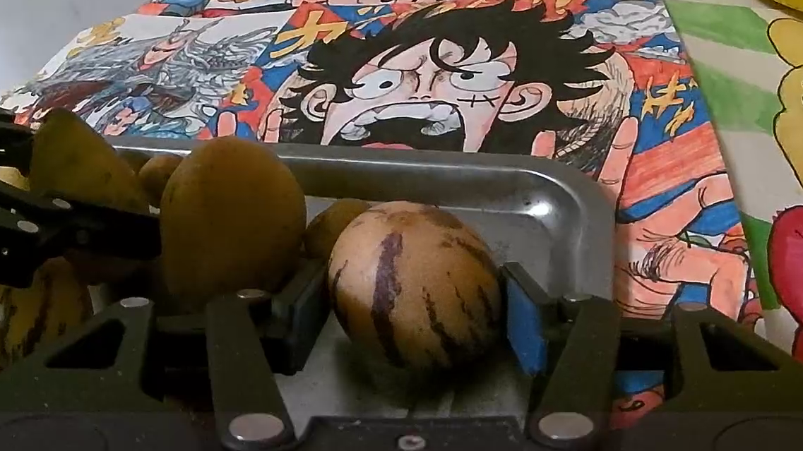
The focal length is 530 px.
<question>If a printed copy of the photo were rotated by 180 degrees once, where would the metal tray near x=541, y=214 be, left or right?</question>
<answer>Left</answer>
<question>If the camera wanted to lean toward the metal tray near x=541, y=214, which way would it lean, right or left?</question>
<answer>Right</answer>
